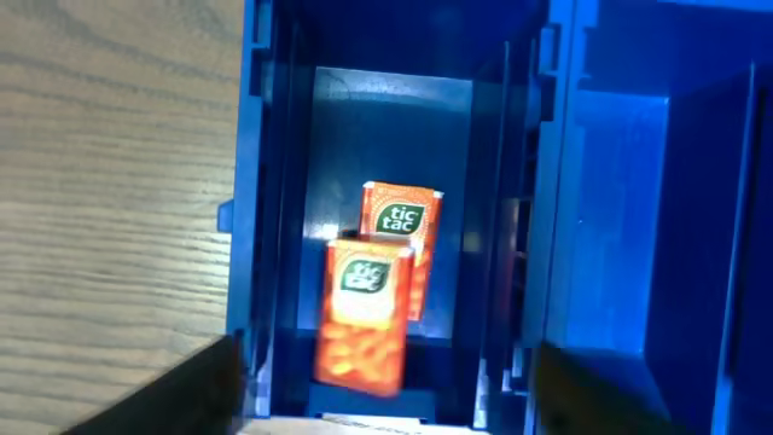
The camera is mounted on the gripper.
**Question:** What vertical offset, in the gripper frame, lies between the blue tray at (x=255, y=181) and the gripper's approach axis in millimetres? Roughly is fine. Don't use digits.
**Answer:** Up thirty-six millimetres

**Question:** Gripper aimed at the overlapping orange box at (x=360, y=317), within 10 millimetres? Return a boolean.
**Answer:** False

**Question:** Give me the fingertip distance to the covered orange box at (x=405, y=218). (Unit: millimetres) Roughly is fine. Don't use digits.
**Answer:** Eighty-three millimetres

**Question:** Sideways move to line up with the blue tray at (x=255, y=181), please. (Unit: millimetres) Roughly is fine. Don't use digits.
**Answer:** Left thirty-six millimetres

